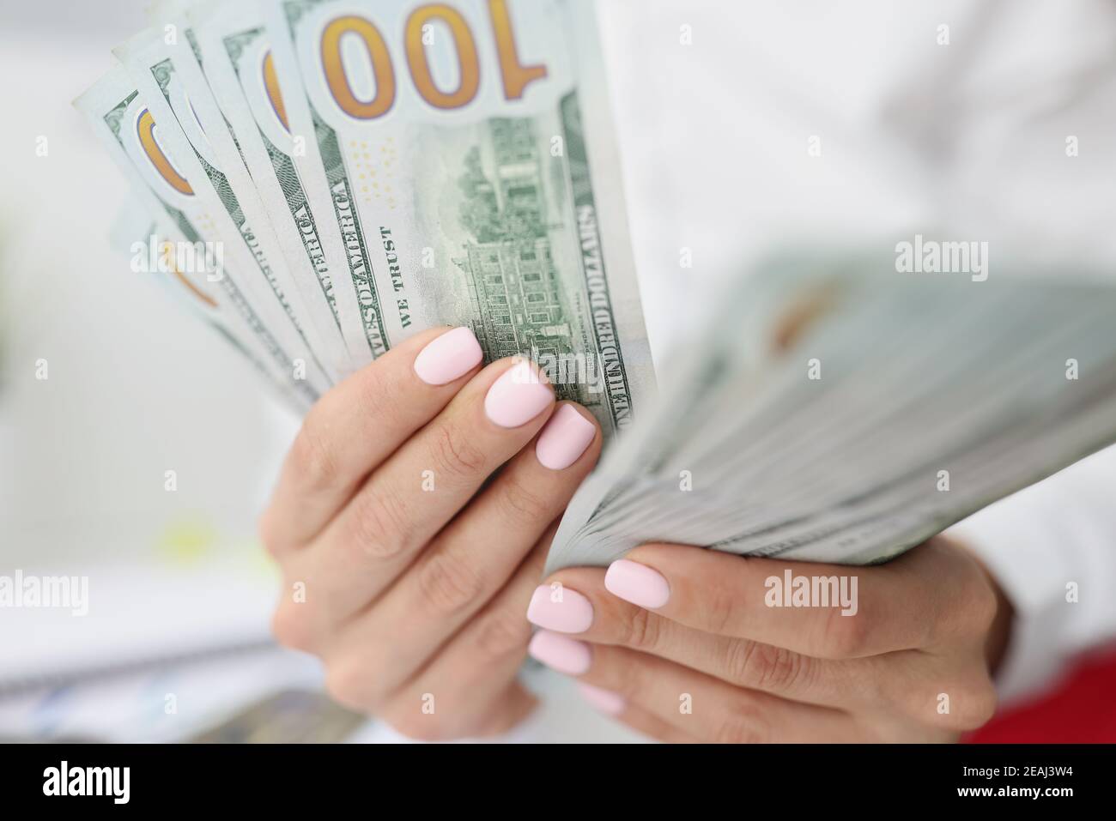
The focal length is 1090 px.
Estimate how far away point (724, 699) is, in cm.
29.3
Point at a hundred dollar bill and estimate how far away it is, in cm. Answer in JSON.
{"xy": [231, 156], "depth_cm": 24.0}
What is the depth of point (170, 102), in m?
0.241
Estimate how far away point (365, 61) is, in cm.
22.5
